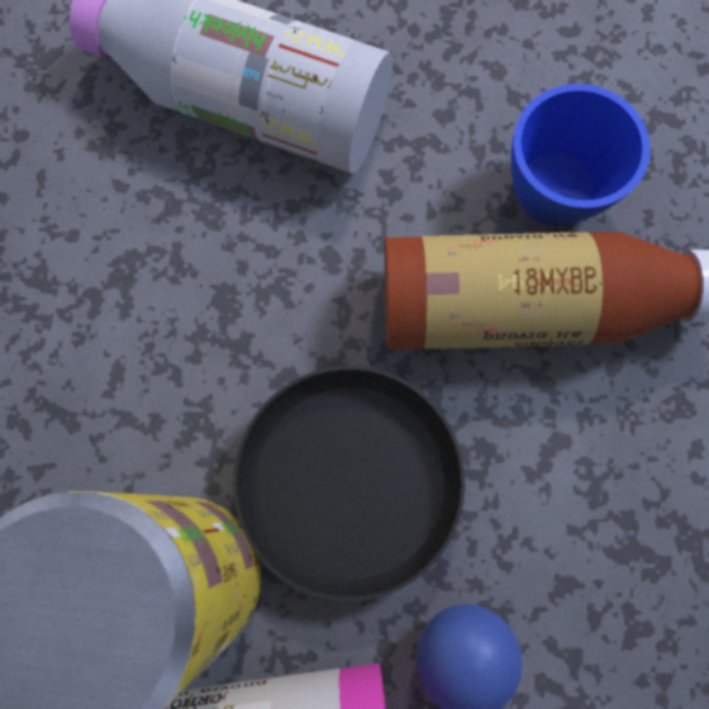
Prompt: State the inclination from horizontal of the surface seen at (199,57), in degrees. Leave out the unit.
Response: 32

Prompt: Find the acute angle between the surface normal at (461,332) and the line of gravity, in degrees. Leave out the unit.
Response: 61

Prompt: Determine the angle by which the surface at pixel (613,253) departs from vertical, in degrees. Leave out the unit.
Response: 72

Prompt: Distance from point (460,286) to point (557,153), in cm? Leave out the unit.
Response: 10

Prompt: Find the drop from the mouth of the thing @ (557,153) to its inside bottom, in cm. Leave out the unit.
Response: 4

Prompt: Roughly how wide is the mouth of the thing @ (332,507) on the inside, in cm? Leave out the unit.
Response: 9

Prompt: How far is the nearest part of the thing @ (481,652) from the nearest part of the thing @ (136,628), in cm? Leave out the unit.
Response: 7

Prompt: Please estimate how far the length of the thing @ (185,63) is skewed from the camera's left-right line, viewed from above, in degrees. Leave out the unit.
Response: 22

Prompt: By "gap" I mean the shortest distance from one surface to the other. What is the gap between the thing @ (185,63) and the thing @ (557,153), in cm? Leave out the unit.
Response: 6

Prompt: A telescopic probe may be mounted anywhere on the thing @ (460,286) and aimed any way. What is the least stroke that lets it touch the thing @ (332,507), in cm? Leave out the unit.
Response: 1

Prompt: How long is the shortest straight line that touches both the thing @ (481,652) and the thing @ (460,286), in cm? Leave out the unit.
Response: 10

